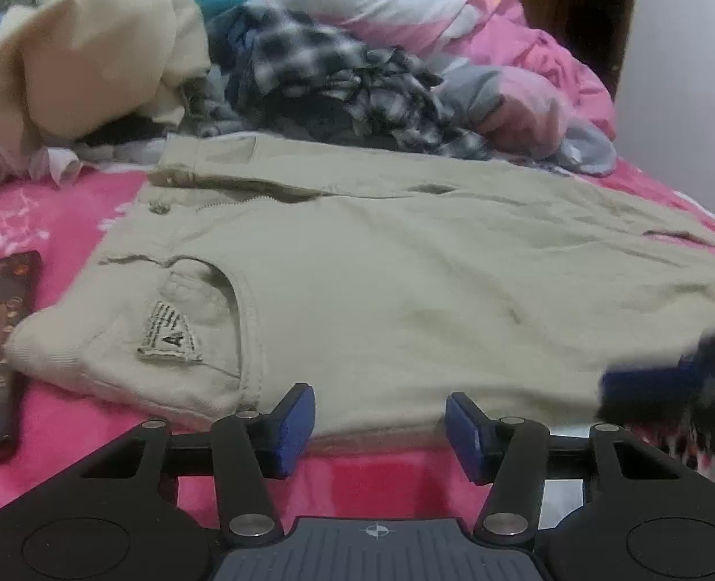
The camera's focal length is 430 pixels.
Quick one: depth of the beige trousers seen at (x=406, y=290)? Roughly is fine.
about 10in
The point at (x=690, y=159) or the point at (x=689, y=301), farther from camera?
the point at (x=690, y=159)
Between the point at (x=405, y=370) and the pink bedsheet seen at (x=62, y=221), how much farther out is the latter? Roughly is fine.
about 4in
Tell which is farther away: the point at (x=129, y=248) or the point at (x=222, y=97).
the point at (x=222, y=97)
